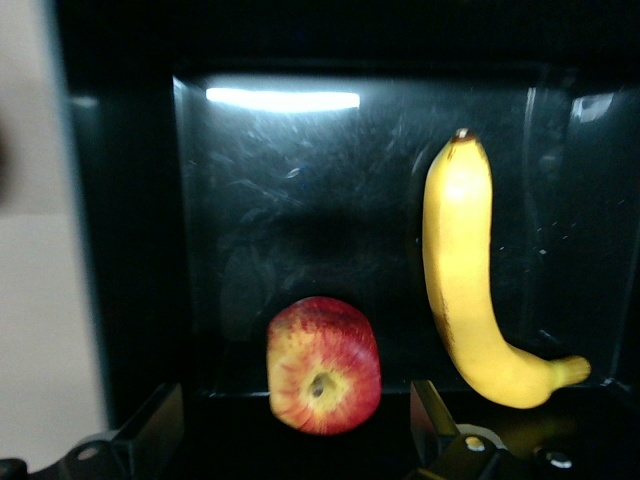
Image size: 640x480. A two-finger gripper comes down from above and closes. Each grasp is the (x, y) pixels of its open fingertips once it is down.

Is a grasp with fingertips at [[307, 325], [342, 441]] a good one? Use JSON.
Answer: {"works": false, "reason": "finger_hits_object"}

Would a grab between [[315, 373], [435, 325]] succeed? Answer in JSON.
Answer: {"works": false, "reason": "finger_hits_object"}

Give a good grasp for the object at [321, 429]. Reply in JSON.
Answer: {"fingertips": [[253, 363], [391, 351]]}

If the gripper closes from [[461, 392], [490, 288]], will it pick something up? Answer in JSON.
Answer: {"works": false, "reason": "slips"}

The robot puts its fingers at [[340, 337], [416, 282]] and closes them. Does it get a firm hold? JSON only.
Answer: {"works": false, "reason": "finger_hits_object"}

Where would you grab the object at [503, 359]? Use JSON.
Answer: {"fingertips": [[413, 328], [493, 279]]}

